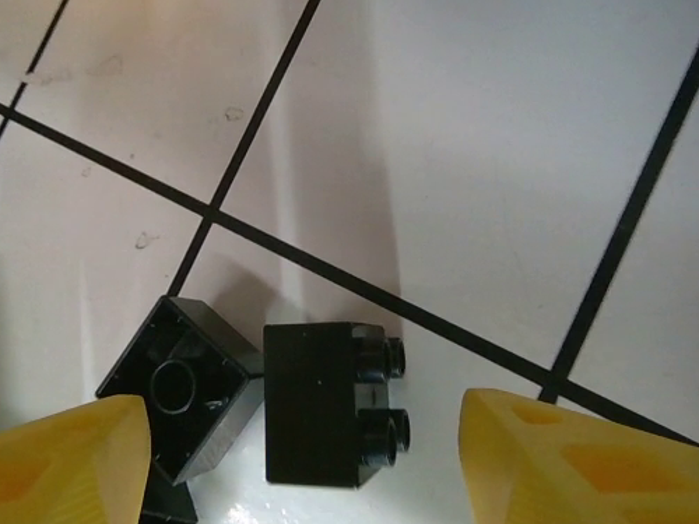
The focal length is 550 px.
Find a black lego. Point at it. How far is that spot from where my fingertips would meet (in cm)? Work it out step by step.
Where the fingertips would meet: at (301, 421), depth ≈ 9.3 cm
Black lego: at (325, 405), depth ≈ 10.8 cm
Ahead = object depth - fingertip depth = 10.8 - 9.3 = 1.5 cm
Right of the fingertips ≈ 0.5 cm
Down from the fingertips ≈ 0.3 cm
Distance = sqrt(ahead^2 + right^2 + down^2) = sqrt(1.5^2 + 0.5^2 + 0.3^2) = 1.6 cm
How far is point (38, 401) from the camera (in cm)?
17.3
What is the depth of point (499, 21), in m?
0.143
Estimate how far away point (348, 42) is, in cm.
15.8
